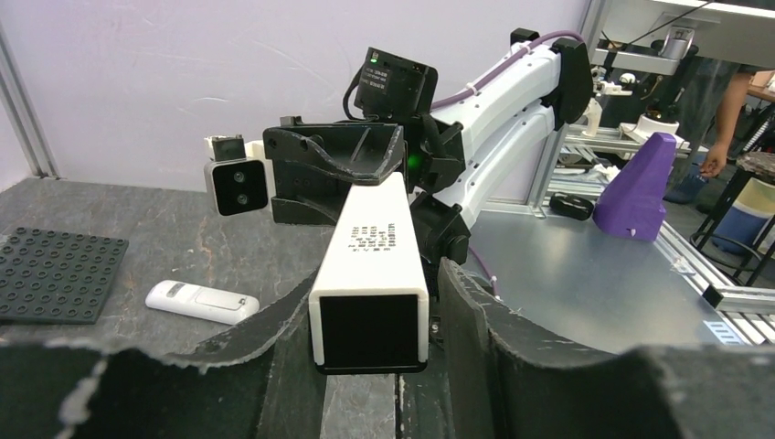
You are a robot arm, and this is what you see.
Query: How far must I translate sideways so my jaws align with the remote at (224, 306)? Reply in plain English.
Result: 0.212 metres to the left, roughly.
Query: Estimate how much forward motion is left before the fingertips draw level with the remote at (224, 306). Reply in plain English.
Result: Something like 0.156 metres.
